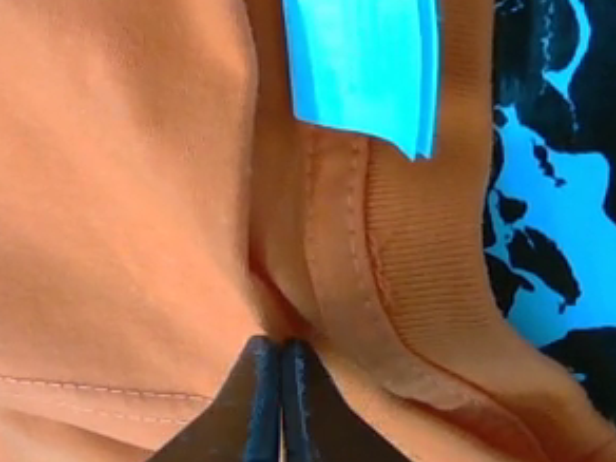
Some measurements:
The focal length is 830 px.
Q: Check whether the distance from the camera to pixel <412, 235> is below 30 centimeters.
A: yep
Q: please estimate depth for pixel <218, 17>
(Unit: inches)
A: I'd estimate 4.6 inches.
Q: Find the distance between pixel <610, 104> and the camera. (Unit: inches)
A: It's roughly 4.6 inches from the lens.
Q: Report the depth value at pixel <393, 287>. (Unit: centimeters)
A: The camera is 12.7 centimeters from pixel <393, 287>.
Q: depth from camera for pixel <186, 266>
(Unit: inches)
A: Its depth is about 5.7 inches.
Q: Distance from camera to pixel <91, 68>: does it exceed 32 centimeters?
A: nope
